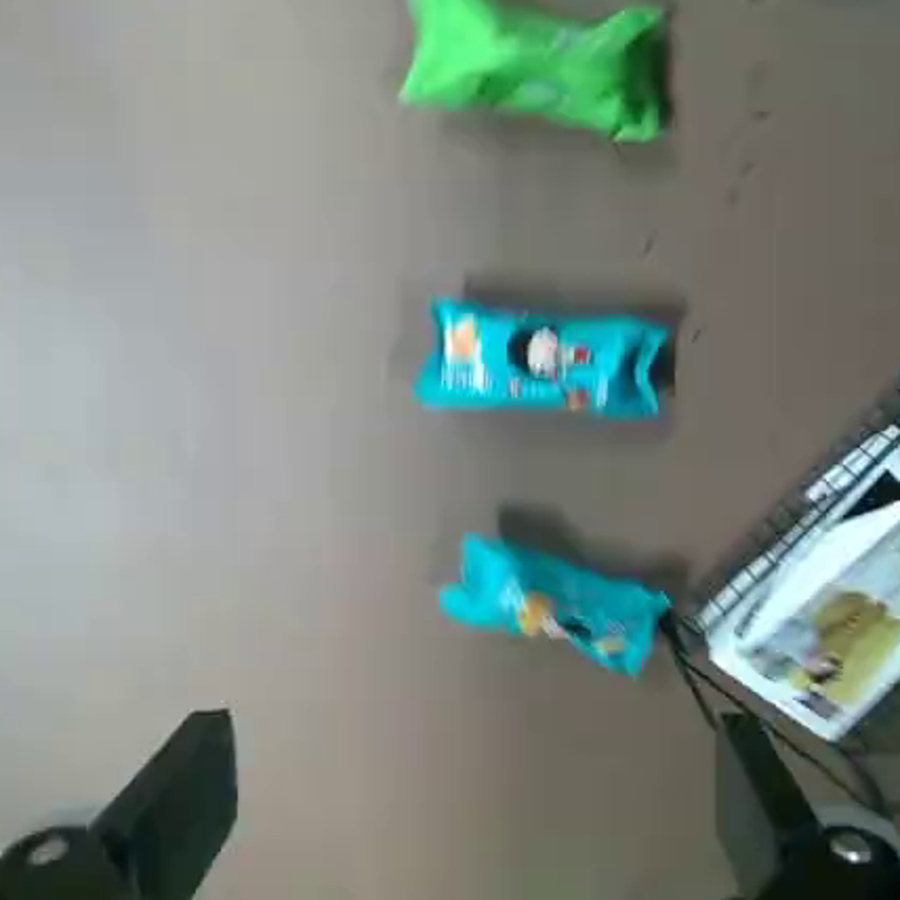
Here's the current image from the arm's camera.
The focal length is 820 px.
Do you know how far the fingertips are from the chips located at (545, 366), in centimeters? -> roughly 27.5 centimeters
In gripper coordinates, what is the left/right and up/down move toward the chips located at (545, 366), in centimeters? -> right: 1.7 centimeters; up: 5.8 centimeters
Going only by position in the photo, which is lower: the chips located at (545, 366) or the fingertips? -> the fingertips
